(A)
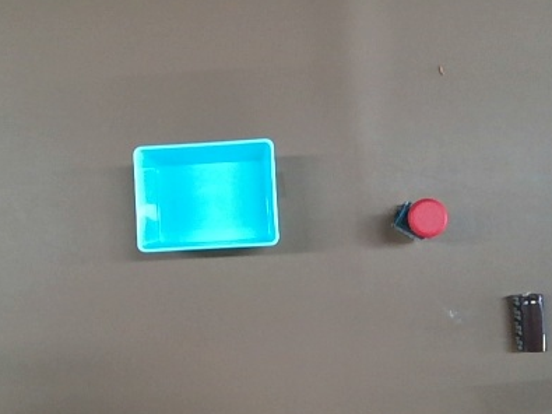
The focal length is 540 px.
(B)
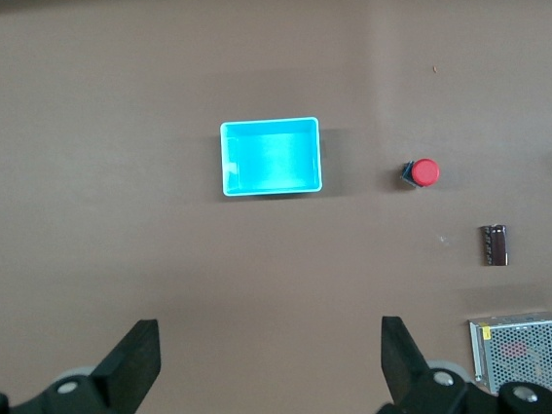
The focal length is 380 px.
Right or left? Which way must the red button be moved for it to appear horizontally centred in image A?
left

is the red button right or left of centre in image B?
right

